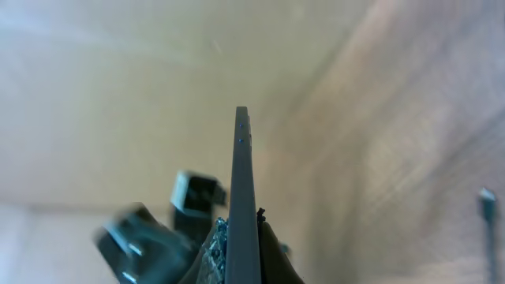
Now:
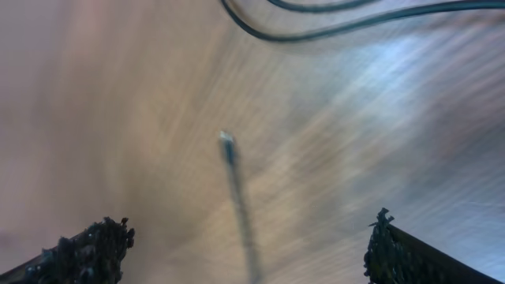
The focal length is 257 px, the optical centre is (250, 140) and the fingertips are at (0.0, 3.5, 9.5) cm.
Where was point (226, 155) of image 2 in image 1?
[483, 212]
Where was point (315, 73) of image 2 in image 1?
out of view
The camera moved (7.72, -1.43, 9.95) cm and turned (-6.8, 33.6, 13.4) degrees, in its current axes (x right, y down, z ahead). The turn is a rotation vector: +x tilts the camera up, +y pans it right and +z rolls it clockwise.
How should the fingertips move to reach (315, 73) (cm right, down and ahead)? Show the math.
Match in image 1: out of view, so can't triangulate
Depth by eye ≈ 19.3 cm
Right of the camera = (x − centre x) × depth / focal length = (315 − 250) × 19.3 / 257 = 4.9 cm
Down from the camera = (y − centre y) × depth / focal length = (73 − 140) × 19.3 / 257 = -5.0 cm
From the fingertips = (right, down, depth) − fingertips = (4.9, -5.0, 19.3) − (0.0, 3.5, 9.5) = (4.9, -8.5, 9.8) cm
Would the fingertips close on that exact spot? no
